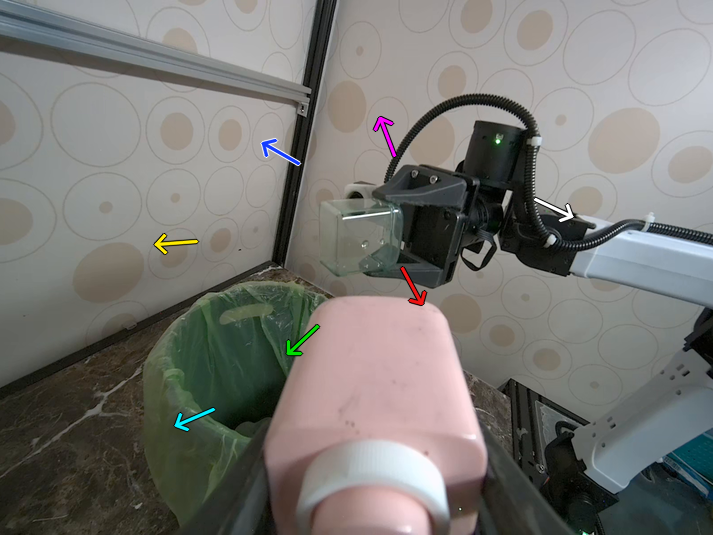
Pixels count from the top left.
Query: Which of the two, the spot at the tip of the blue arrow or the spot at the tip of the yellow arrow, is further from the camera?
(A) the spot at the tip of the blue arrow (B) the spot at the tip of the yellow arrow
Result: A
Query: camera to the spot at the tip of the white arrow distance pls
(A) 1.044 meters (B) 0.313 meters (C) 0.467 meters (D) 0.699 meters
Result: B
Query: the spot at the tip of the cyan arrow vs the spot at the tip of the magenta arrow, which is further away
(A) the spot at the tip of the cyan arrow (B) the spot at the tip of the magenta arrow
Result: B
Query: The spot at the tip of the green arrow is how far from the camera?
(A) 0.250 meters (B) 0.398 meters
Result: B
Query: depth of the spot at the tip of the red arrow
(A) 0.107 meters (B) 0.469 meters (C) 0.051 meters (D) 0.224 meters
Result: A
